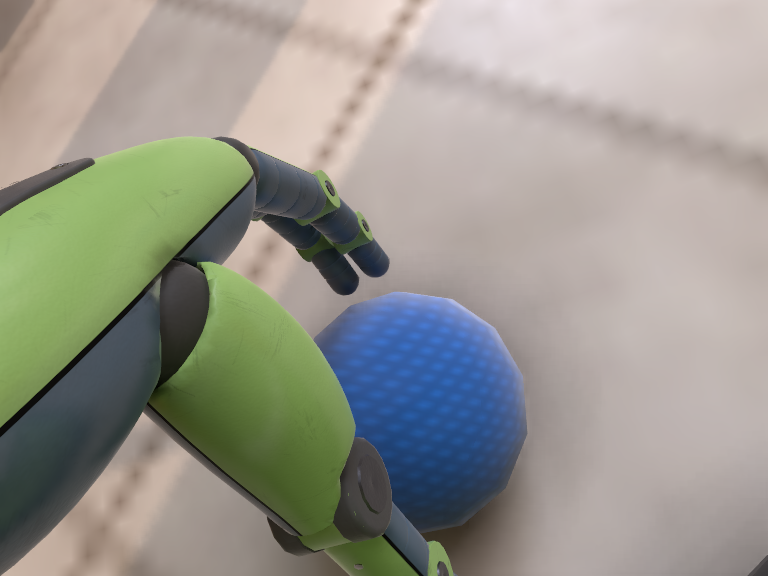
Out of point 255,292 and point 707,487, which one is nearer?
point 255,292

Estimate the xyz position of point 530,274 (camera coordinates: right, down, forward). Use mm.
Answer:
(74, -7, 246)

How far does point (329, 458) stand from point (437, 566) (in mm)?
56

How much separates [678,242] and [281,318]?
0.213 metres

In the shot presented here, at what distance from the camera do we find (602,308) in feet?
0.759

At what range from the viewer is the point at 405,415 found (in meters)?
0.167

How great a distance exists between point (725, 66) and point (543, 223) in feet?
0.388

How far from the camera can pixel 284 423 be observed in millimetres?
85

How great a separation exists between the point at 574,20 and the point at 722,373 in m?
0.203

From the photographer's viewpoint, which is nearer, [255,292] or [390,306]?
[255,292]

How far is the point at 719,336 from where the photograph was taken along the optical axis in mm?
214

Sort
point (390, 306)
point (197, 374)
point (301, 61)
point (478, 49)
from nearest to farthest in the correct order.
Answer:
point (197, 374), point (390, 306), point (478, 49), point (301, 61)

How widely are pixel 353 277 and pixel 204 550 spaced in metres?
0.168

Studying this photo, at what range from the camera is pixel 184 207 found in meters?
0.086

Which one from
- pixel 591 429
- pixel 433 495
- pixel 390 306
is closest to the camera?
pixel 433 495

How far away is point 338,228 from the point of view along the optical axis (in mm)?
192

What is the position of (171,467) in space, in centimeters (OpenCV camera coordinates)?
(-12.0, 10.2, 27.7)

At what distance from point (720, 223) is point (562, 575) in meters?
0.173

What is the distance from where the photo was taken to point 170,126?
0.348 m

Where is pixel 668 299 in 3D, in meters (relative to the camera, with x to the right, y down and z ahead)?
(0.131, 0.005, 0.224)

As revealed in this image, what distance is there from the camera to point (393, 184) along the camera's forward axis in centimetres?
28.2

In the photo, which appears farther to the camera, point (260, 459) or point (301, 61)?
point (301, 61)

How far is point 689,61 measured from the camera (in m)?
0.250
